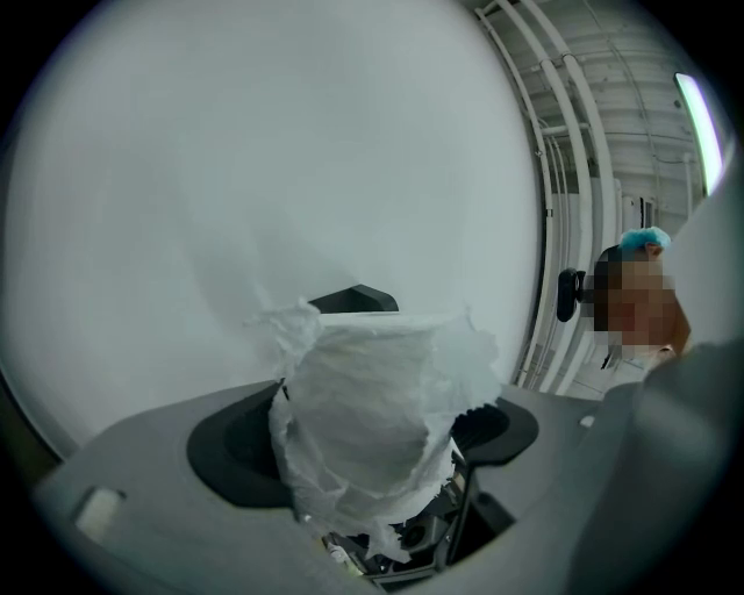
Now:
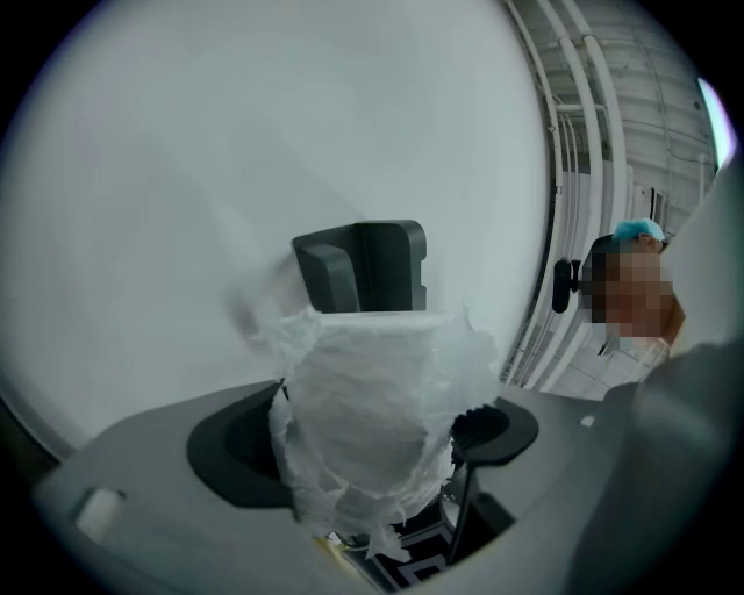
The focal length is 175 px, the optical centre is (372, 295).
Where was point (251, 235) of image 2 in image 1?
[272, 303]
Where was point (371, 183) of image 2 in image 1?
[362, 254]
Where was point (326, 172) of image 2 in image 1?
[326, 252]
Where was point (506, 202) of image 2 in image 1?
[491, 240]
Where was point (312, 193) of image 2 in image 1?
[316, 269]
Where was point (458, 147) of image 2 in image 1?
[440, 203]
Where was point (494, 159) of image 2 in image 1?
[477, 204]
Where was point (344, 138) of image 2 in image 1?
[339, 221]
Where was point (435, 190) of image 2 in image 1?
[418, 248]
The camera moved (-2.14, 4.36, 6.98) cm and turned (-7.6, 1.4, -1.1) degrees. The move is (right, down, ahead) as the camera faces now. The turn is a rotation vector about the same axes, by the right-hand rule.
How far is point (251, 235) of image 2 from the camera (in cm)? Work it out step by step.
In image 1: (272, 303)
Lens distortion: too large to triangulate
Estimated depth ≈ 16.3 cm
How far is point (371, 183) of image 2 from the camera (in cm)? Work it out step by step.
In image 1: (362, 254)
Lens distortion: too large to triangulate
Estimated depth ≈ 21.6 cm
